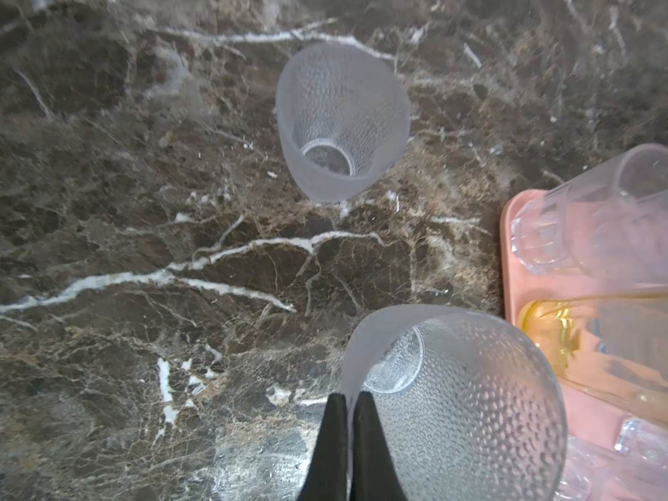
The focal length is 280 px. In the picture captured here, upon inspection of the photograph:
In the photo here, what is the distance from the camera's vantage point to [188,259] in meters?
0.202

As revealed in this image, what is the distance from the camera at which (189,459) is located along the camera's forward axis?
0.187m

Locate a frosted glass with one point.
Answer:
(471, 412)

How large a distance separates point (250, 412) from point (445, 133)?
0.264m

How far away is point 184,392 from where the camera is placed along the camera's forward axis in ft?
0.627

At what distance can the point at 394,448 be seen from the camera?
129 mm

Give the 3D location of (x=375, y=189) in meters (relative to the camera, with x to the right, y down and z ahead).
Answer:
(0.035, -0.047, 0.232)

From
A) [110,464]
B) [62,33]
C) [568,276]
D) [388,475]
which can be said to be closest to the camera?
[388,475]

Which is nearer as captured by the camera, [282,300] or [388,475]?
[388,475]

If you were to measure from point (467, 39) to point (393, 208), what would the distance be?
18.5 cm

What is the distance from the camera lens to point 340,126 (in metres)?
0.213

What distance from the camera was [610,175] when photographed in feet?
0.540

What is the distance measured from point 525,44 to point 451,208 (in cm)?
19.5

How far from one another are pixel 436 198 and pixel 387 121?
95mm

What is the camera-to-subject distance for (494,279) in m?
0.241

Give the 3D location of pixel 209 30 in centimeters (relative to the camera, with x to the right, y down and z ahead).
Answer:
(-9.7, -16.1, 22.6)

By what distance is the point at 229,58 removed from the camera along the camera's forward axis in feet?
0.741
